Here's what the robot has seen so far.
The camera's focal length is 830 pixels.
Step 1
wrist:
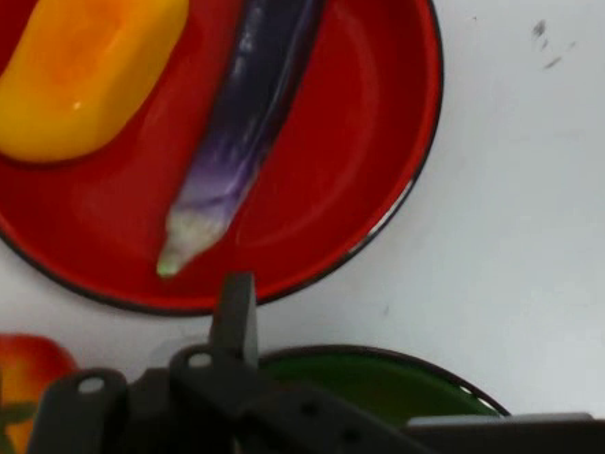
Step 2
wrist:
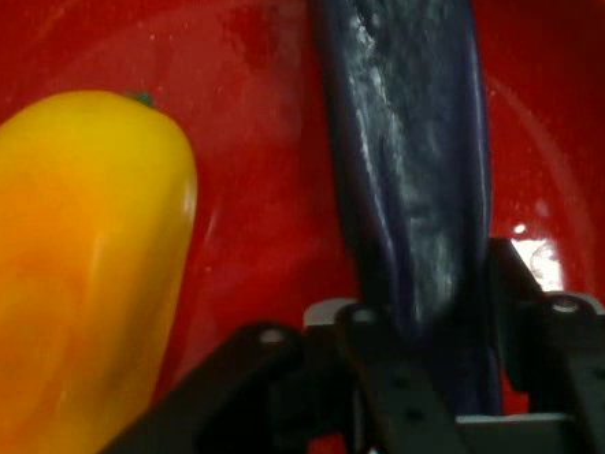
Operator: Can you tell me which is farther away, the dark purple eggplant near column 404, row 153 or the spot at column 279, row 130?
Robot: spot at column 279, row 130
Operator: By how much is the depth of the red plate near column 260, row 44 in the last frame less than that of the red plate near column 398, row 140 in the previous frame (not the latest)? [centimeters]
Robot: 16.7
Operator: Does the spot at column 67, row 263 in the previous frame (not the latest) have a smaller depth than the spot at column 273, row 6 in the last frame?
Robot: no
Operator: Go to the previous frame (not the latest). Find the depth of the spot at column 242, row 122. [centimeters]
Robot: 40.7
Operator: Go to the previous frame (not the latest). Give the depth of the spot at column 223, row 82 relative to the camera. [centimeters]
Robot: 41.2
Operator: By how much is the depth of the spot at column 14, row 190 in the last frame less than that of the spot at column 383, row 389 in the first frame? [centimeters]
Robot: 17.8
